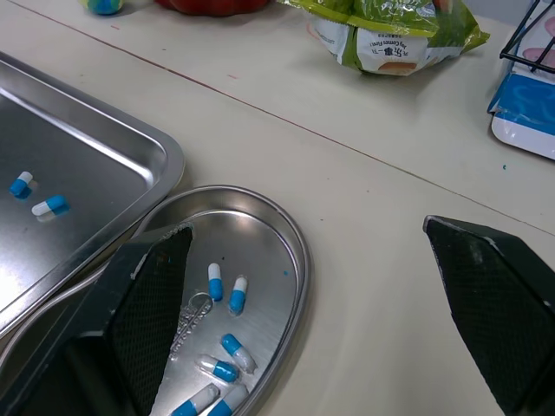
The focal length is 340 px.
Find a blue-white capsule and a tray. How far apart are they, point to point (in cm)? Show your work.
Blue-white capsule: pixel (238, 298), depth ~ 19.2 cm
Tray: pixel (88, 153), depth ~ 27.1 cm
Offset in the image plane ~ 16.3 cm
Depth offset = 27.1 - 19.2 = 7.9 cm
Total distance = sqrt(offset in the image plane**2 + depth offset**2) = sqrt(16.3**2 + 7.9**2) = 18.1 cm
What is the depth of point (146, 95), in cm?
32.2
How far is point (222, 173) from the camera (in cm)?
25.9
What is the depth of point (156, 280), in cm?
7.3
